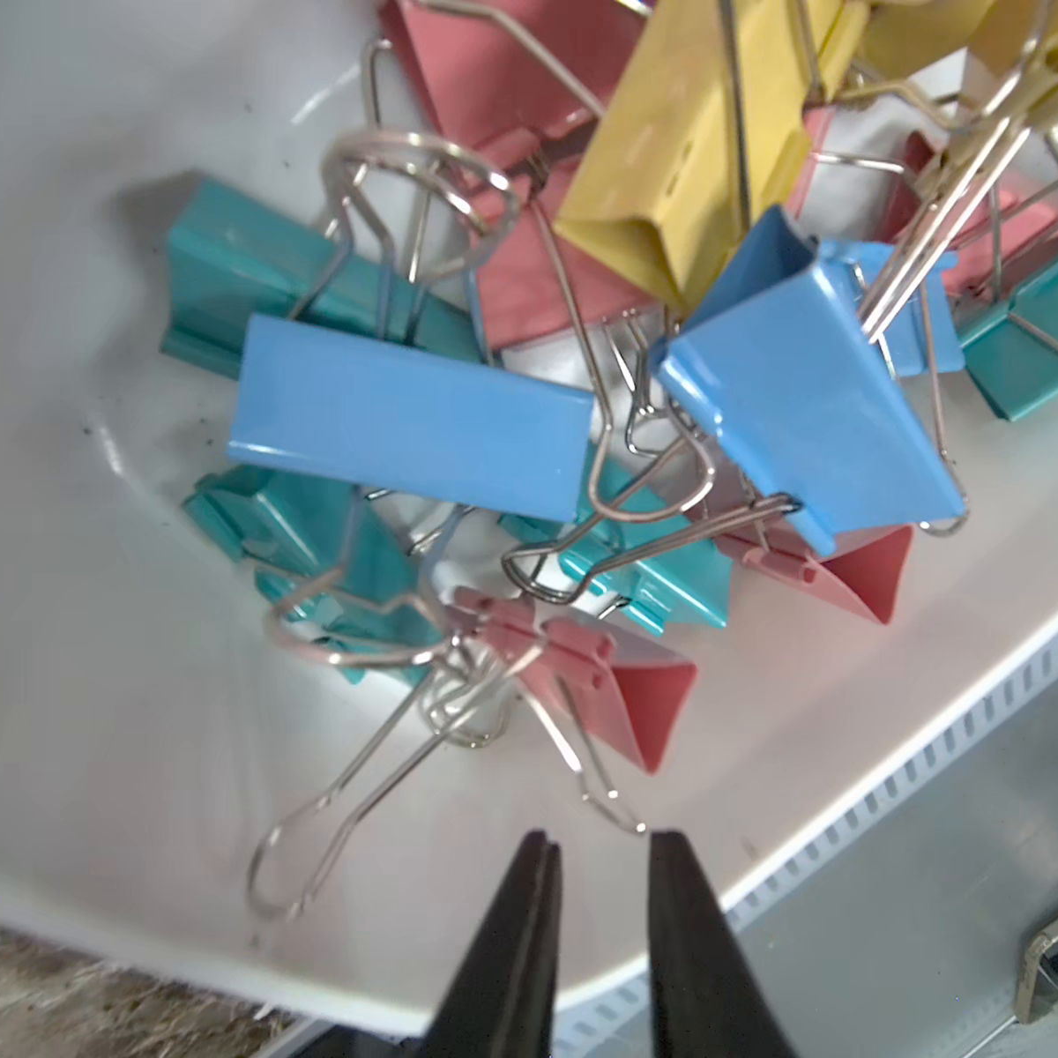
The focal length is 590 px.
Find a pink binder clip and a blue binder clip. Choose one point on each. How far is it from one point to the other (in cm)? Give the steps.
Pink binder clip: pixel (497, 104), depth ≈ 9.1 cm
Blue binder clip: pixel (774, 368), depth ≈ 7.7 cm
Difference in the image plane ≈ 5.7 cm
Depth difference = 9.1 − 7.7 = 1.4 cm
Straight-line distance = √(difference in the image plane² + depth difference²) = √(5.7² + 1.4²) = 5.9 cm
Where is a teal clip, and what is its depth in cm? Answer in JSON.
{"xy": [245, 258], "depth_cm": 8.4}
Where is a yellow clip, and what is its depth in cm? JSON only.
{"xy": [651, 214], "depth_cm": 7.2}
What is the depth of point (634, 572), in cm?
13.0
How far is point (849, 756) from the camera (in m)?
0.127
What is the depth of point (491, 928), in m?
0.065
